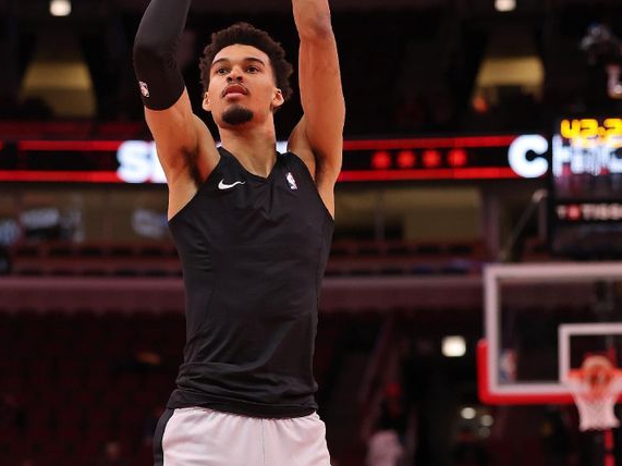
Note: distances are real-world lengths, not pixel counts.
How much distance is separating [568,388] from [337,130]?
31.5 feet

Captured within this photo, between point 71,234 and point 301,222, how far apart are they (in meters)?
25.7

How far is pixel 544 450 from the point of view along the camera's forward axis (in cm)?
2155

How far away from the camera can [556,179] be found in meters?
14.6

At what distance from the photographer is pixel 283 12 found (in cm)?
3008

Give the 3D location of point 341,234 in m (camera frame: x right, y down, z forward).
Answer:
(0.56, 0.03, 30.32)

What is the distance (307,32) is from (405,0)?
25.9 m

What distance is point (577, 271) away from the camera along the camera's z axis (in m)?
13.6

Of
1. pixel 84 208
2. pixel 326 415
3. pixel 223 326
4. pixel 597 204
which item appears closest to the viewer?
pixel 223 326

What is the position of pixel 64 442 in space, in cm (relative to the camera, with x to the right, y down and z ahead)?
(-344, 293, 2292)

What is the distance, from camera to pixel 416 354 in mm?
29165

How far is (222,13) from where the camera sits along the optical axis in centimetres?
2997

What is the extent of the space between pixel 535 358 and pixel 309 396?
9.97m

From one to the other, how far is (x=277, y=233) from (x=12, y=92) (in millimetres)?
27465

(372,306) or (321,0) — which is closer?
(321,0)

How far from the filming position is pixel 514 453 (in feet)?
71.0

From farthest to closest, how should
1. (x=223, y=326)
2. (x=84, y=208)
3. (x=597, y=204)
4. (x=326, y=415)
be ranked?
(x=84, y=208)
(x=326, y=415)
(x=597, y=204)
(x=223, y=326)

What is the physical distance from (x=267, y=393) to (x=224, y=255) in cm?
35

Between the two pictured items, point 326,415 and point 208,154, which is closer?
point 208,154

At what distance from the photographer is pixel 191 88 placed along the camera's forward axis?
99.3 feet

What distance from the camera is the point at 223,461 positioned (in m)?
3.86

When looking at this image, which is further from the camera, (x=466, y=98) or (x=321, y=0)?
(x=466, y=98)

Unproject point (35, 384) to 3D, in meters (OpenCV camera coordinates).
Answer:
(-4.20, 2.32, 25.01)
